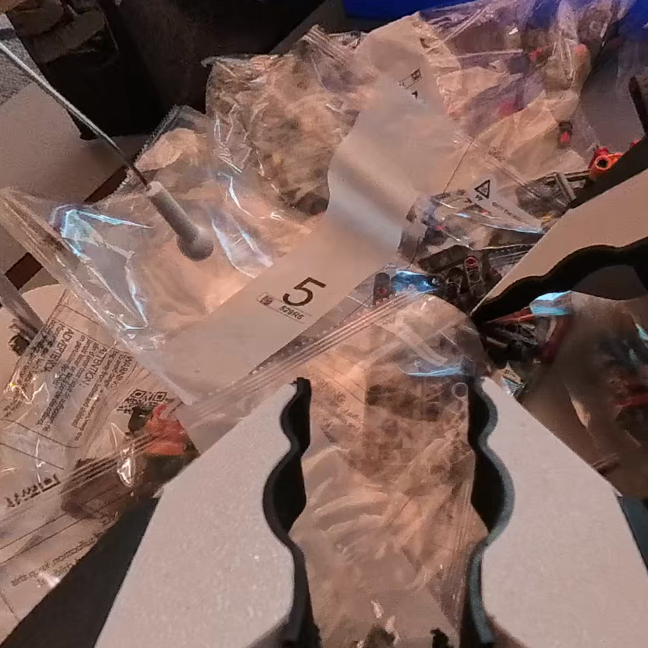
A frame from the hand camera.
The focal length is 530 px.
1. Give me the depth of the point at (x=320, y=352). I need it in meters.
0.224
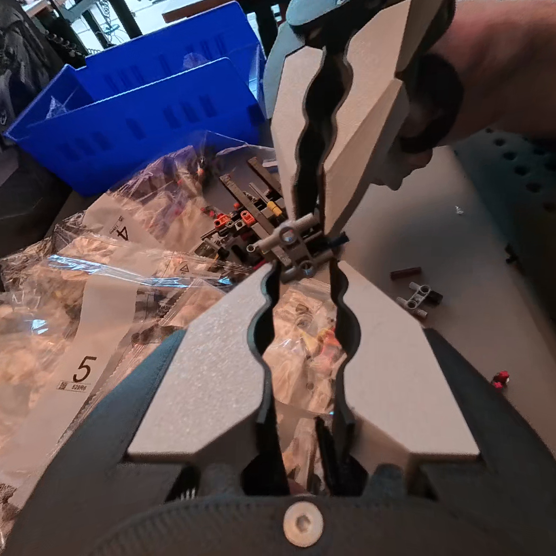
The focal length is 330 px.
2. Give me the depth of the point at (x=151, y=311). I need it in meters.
0.270
